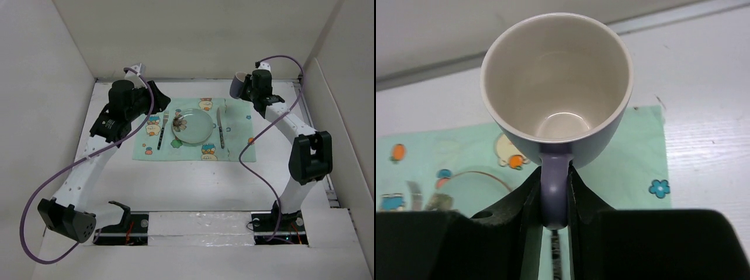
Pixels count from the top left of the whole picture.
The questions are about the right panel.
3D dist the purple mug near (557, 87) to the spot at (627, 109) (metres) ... 0.179
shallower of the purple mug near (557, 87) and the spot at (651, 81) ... purple mug near (557, 87)
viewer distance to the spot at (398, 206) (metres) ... 0.426
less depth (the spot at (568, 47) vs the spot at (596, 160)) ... spot at (568, 47)
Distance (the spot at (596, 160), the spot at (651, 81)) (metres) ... 0.138
